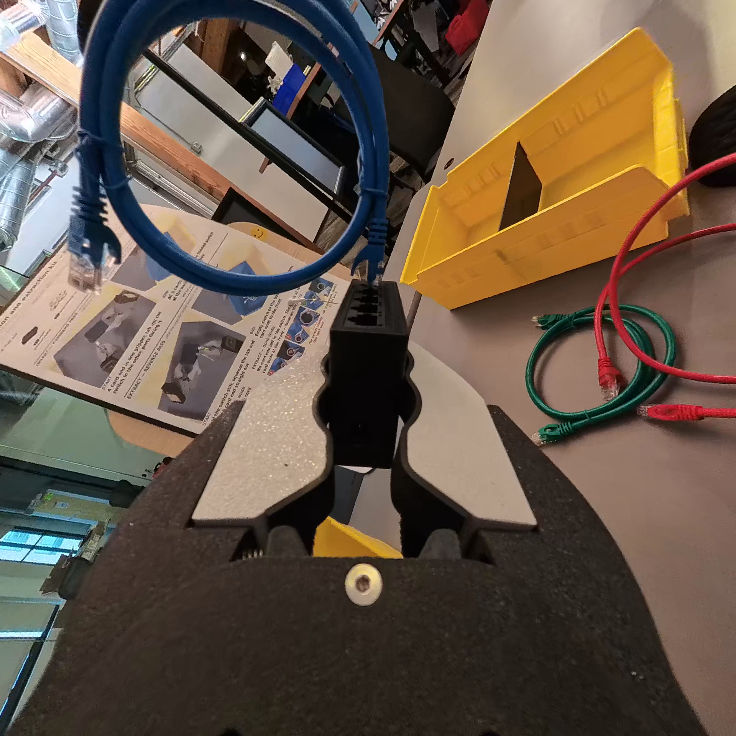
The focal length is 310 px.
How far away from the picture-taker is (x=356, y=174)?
272.7cm

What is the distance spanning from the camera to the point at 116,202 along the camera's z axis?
112 millimetres

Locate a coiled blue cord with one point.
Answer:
(223, 275)

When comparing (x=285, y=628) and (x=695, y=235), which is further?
(x=695, y=235)

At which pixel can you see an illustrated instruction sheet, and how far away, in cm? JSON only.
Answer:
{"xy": [159, 318], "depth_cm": 39.9}

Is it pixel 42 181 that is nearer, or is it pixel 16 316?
pixel 16 316

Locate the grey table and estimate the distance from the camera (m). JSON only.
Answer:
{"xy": [648, 506], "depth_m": 0.226}

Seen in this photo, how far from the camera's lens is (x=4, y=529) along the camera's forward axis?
4.445m

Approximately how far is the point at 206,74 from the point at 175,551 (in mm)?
6696

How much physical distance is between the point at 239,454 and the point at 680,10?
0.761 m

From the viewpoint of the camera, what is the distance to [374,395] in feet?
0.331

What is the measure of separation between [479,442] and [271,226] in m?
1.031

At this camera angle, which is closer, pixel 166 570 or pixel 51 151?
pixel 166 570

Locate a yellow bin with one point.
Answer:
[557,199]

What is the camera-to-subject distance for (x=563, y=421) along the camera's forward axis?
29.5cm

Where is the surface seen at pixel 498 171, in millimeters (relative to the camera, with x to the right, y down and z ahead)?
(198, -299, 469)

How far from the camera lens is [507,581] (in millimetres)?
50

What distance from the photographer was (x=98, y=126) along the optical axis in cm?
10.2

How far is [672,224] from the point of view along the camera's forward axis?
0.300 meters

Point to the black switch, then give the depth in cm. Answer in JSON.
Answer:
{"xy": [368, 402], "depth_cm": 10.2}

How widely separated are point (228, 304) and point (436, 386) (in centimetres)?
39.9

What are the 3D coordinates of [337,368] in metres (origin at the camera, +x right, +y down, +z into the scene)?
(-0.010, 0.000, 0.098)
